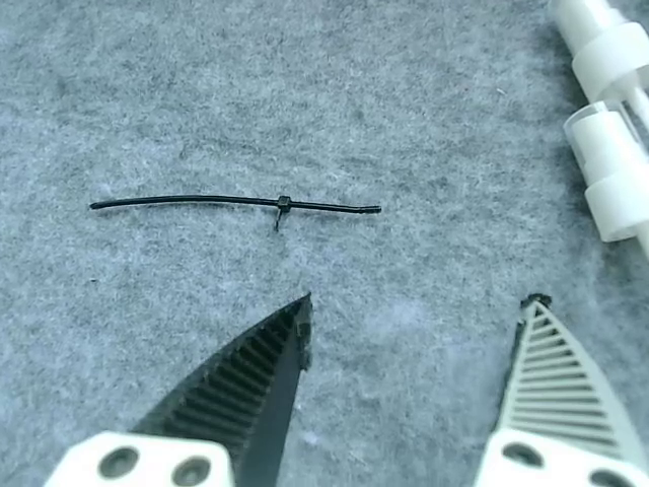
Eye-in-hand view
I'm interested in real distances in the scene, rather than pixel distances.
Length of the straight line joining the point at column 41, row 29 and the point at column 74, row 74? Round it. 0.03 m
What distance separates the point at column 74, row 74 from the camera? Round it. 0.19 m
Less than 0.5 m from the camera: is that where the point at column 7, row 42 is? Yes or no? yes
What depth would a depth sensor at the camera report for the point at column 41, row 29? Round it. 0.20 m
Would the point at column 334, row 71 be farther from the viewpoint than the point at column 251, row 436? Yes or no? yes
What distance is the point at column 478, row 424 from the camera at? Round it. 0.14 m
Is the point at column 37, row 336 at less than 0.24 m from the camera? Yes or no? yes
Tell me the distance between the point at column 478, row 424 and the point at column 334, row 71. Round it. 0.13 m
